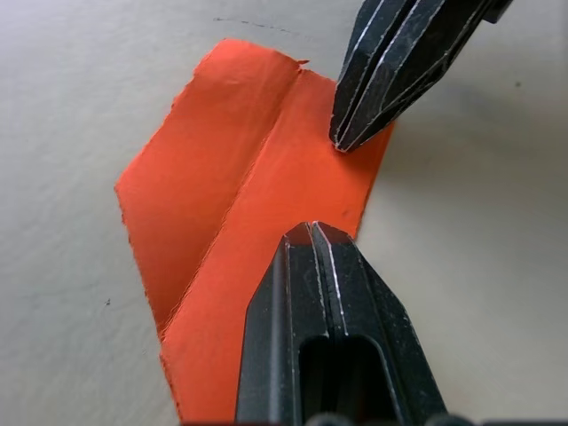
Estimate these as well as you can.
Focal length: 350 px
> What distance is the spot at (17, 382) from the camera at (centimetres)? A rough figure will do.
Roughly 9 cm.
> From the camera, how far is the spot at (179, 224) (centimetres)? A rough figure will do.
Roughly 10 cm.
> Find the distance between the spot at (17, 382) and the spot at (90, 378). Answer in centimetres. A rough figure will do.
Roughly 2 cm.
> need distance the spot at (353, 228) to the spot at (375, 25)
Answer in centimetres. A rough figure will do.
Roughly 6 cm.
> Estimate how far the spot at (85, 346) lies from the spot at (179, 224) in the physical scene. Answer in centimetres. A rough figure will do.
Roughly 4 cm.
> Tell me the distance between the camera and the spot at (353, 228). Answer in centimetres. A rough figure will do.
Roughly 11 cm.
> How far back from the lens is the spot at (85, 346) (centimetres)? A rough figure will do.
Roughly 9 cm.
